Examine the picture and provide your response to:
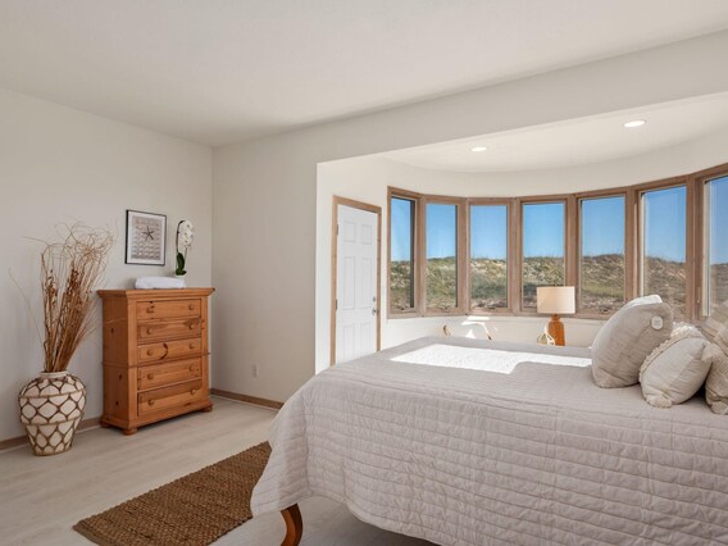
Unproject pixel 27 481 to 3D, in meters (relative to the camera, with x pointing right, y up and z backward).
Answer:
(-2.08, -1.29, -2.72)

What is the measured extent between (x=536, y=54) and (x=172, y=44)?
2196 mm

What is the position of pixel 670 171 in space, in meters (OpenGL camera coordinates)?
(3.22, 1.07, -4.80)

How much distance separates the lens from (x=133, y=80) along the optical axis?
3112mm

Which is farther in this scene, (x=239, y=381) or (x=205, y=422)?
(x=239, y=381)

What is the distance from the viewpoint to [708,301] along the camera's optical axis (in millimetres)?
4432

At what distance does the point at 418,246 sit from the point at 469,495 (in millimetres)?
4297

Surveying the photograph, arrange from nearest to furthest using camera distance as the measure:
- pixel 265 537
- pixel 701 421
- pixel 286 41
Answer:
pixel 701 421 < pixel 265 537 < pixel 286 41

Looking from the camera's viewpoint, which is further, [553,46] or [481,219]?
[481,219]

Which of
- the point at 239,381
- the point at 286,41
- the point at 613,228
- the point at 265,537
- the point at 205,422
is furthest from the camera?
the point at 613,228

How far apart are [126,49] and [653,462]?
3.27 m

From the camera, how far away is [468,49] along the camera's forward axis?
2715 millimetres

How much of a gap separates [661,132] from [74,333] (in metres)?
5.39

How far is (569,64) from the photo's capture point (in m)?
2.92

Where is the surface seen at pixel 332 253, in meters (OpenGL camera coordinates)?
(-0.30, 0.19, -4.30)

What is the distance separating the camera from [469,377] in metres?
1.99

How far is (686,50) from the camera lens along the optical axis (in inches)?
104

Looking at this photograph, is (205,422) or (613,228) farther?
(613,228)

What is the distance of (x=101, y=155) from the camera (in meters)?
3.86

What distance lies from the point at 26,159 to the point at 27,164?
1.5 inches

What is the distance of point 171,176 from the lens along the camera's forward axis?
4432mm

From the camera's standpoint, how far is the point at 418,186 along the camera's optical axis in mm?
5653

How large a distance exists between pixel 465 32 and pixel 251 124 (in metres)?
2.23
